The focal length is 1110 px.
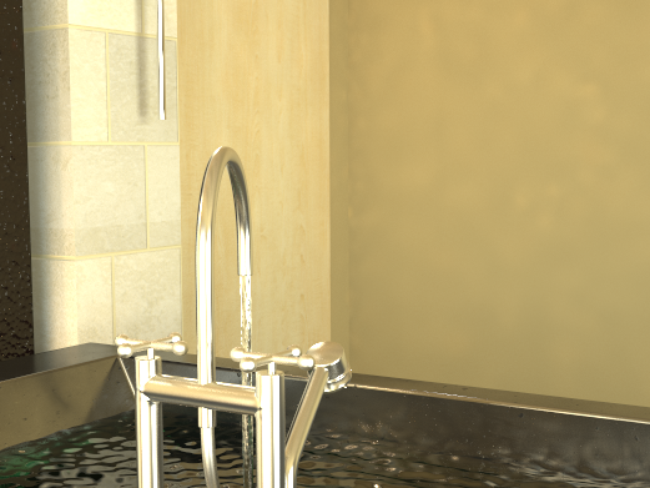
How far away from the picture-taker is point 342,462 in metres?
2.01

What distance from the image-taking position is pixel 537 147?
4.44 meters

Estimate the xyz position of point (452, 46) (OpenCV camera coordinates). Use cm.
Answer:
(52, -81, 459)

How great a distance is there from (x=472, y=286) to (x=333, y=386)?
3.36m

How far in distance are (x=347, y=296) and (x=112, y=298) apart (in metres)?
1.96

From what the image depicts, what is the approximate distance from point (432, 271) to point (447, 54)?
90 centimetres

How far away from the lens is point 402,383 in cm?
216

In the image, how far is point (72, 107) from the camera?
2.93 meters

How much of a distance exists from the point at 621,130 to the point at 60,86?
7.40ft

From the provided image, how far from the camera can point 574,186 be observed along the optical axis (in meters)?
4.37

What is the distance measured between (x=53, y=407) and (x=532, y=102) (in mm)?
2727

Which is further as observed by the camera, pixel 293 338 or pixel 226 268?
pixel 293 338

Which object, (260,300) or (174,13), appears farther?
(260,300)

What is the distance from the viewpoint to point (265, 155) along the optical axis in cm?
430

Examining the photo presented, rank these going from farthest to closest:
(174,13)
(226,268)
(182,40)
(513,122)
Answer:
(513,122)
(226,268)
(182,40)
(174,13)

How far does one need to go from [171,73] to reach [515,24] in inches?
67.5

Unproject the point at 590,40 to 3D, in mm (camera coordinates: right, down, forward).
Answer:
(1009, -773, 4300)

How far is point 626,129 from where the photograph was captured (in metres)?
4.25

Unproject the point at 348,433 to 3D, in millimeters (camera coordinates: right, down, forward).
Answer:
(46, 374, 2177)

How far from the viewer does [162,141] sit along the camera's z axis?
3.26 metres

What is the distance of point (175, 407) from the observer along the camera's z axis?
7.88ft

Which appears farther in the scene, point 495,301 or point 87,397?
point 495,301

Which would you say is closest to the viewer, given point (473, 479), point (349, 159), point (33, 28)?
point (473, 479)
